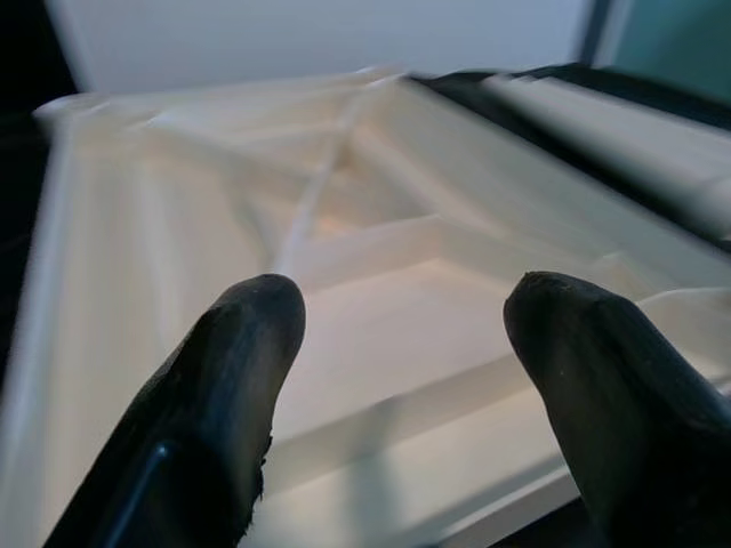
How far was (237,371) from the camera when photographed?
6.6 cm

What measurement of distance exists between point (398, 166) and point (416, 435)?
247 mm

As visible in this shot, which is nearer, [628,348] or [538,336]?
[628,348]

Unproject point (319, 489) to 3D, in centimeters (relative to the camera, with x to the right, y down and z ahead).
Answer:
(-1.8, 7.5, 16.0)

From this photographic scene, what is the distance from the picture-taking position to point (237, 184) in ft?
1.104

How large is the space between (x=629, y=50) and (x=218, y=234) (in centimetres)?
95.9

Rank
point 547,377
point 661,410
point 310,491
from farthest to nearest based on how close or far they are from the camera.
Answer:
1. point 310,491
2. point 547,377
3. point 661,410

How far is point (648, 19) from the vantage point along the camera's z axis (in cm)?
89.0

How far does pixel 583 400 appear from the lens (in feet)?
0.241

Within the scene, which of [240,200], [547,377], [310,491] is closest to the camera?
[547,377]

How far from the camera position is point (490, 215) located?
31.0 centimetres

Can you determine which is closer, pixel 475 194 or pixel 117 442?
pixel 117 442

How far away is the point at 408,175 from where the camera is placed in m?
0.362

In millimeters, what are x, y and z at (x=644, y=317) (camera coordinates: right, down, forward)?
(43, 7, 72)

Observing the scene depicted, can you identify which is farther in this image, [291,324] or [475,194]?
[475,194]

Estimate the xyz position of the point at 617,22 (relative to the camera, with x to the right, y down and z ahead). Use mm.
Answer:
(460, -468, 858)

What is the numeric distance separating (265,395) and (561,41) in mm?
952

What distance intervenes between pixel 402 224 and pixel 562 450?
22.4 cm

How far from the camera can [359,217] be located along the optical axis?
0.306 meters

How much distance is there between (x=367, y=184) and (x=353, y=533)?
25.0 cm

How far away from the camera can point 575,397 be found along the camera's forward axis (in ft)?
0.249

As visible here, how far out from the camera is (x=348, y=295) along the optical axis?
0.249 meters
